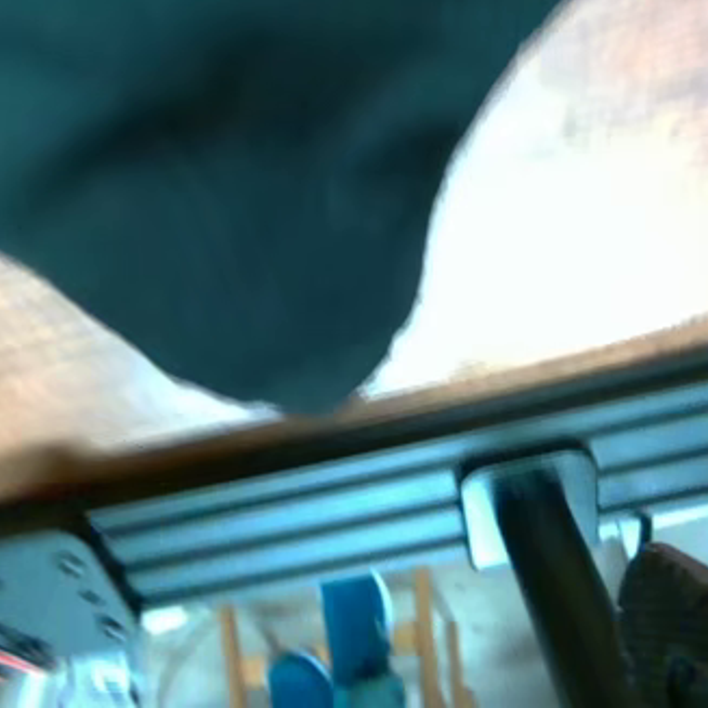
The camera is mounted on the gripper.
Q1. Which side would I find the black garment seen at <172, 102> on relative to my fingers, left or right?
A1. Hmm, left.

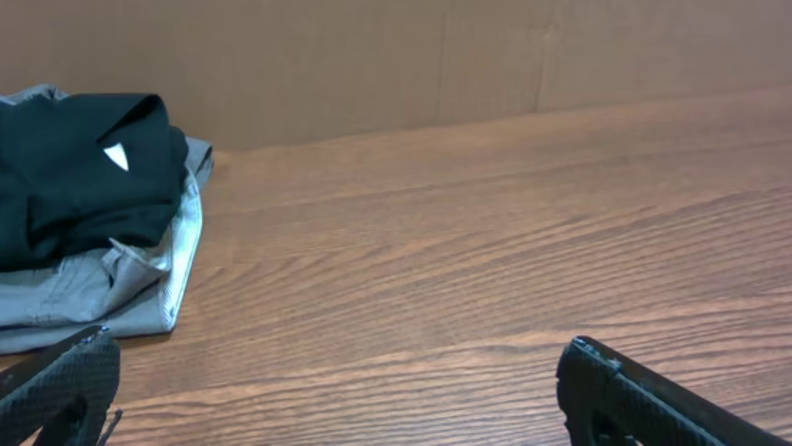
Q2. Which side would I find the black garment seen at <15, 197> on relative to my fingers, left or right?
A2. Hmm, left.

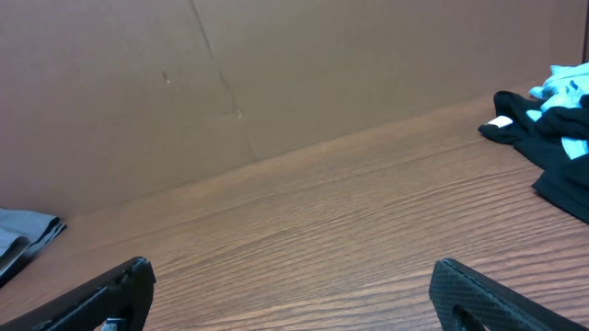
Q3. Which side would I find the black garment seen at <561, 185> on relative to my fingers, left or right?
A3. Hmm, right.

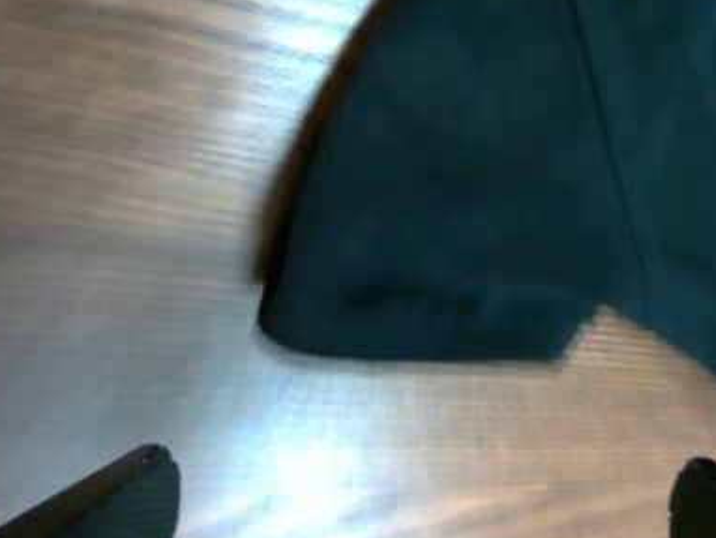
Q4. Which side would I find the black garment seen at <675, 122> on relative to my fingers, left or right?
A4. Hmm, right.

